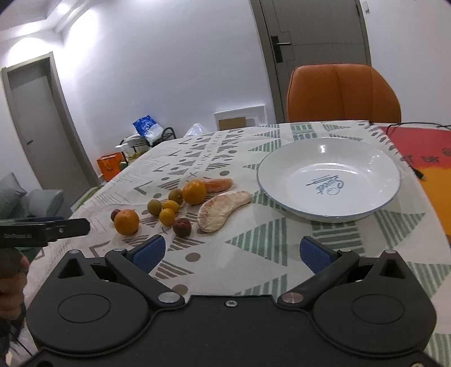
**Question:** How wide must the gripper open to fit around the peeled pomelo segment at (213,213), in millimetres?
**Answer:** Somewhere near 35 mm.

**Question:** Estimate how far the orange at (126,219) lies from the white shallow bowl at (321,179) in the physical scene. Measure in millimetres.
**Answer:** About 306 mm apart.

